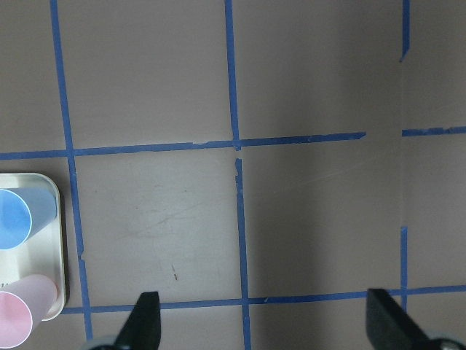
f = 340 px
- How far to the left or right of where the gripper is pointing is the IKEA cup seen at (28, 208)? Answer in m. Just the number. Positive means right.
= -0.265
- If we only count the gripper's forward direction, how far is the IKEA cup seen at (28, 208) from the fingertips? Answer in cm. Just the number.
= 24.7
